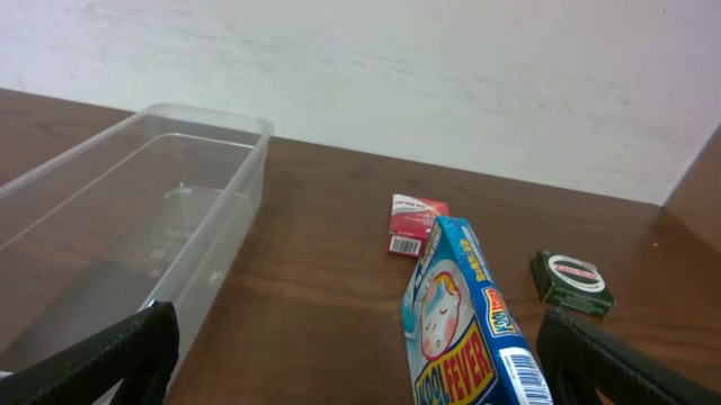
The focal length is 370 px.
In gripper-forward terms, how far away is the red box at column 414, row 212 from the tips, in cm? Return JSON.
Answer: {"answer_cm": 30.2}
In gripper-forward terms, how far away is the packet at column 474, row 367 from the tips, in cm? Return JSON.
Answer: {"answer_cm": 6.9}
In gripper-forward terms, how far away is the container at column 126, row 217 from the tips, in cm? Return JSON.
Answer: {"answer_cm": 24.6}
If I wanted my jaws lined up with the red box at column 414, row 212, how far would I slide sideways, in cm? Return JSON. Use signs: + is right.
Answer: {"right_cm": 6.2}
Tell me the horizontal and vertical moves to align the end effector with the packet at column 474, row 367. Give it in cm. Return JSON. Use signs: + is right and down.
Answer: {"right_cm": 6.3, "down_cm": 9.1}
